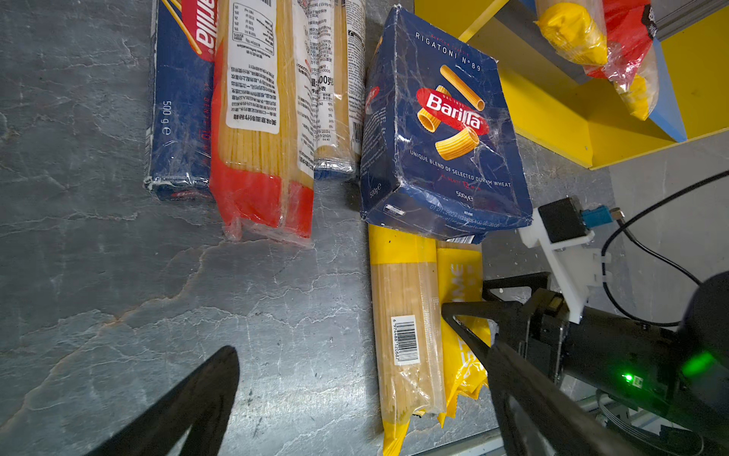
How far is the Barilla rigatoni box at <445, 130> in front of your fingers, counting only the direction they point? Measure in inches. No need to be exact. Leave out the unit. 7
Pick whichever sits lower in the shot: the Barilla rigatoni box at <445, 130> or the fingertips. the fingertips
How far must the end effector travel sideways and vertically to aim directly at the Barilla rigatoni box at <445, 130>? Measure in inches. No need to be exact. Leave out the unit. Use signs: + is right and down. (+3, -2)
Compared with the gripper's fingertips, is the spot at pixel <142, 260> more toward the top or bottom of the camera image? top
